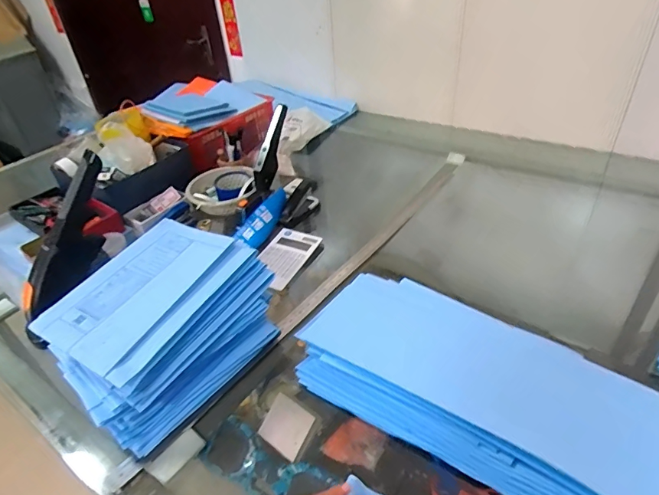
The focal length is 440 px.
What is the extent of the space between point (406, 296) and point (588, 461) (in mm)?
381

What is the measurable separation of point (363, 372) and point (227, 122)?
867mm

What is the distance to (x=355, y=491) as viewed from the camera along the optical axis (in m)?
0.548

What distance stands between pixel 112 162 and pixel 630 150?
1.421m

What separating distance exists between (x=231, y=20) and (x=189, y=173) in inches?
32.45

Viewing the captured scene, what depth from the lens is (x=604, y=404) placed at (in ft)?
2.153

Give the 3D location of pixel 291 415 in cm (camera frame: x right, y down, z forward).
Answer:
(-12.7, 55.7, 144.5)

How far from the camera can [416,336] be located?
2.764 feet

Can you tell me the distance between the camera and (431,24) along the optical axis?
4.688ft

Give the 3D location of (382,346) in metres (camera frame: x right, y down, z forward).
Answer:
(0.106, 0.199, 0.876)

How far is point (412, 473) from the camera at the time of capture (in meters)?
1.294

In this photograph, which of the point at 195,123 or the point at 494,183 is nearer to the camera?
the point at 195,123

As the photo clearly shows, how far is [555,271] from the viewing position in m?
1.704

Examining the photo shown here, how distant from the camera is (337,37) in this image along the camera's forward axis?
5.048 feet

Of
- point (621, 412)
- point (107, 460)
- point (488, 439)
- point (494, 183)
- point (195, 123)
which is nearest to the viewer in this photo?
point (488, 439)

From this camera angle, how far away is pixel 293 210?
3.592ft

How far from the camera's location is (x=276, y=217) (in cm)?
105.5

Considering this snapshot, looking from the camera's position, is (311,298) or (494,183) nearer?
(311,298)

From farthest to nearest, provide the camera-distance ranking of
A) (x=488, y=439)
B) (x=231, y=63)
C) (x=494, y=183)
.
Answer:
(x=231, y=63), (x=494, y=183), (x=488, y=439)

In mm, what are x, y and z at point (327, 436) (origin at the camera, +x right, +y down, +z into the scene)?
(-5, 604, 1396)

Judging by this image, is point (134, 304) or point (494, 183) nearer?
point (134, 304)

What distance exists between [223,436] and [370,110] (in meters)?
1.253

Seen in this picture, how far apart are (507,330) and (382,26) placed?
3.833 ft
